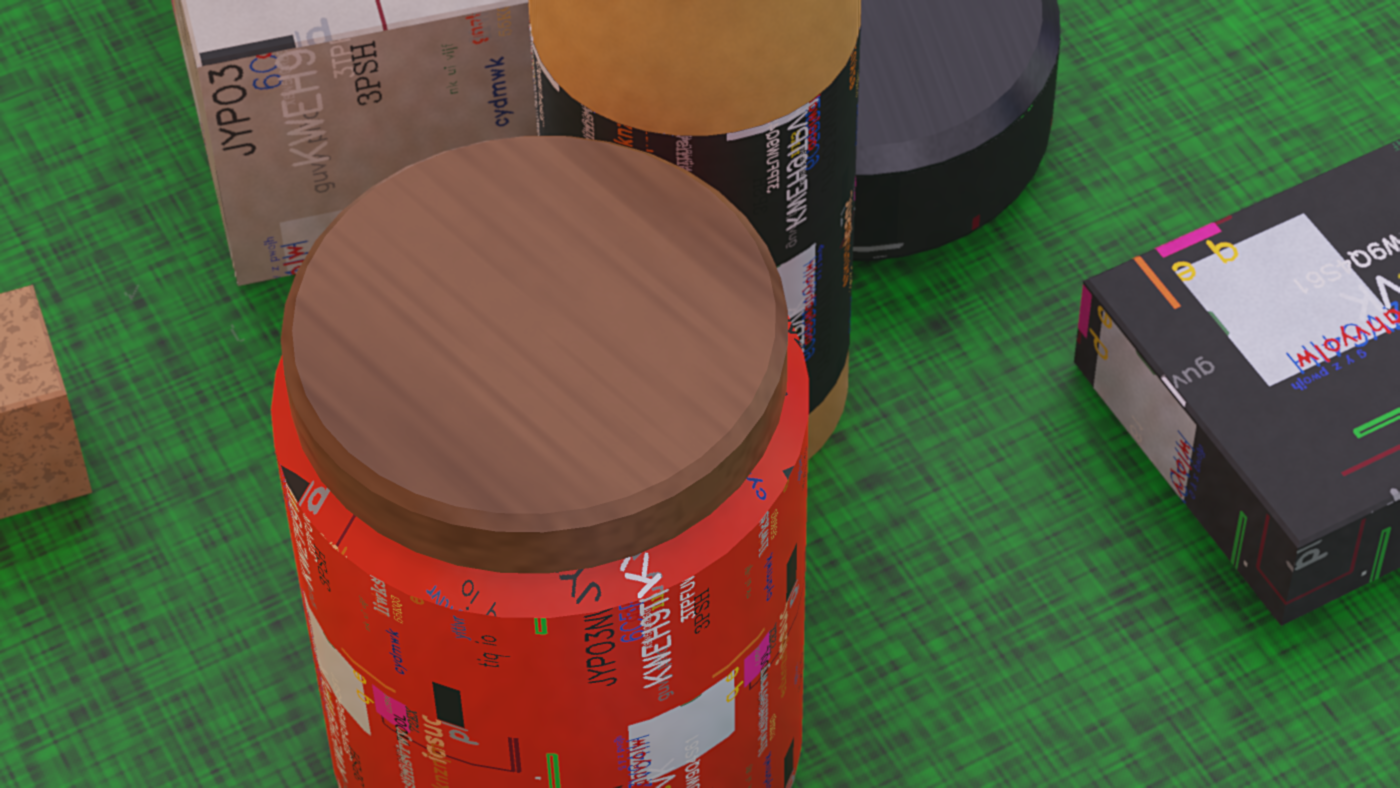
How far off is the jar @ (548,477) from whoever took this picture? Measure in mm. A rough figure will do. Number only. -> 528
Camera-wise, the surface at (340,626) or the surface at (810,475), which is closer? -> surface at (340,626)
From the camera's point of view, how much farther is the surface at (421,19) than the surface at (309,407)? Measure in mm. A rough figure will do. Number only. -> 131
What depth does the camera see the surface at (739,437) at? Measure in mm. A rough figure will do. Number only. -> 534
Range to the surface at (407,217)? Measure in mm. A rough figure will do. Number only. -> 560
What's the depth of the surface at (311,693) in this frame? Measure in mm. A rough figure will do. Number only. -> 655
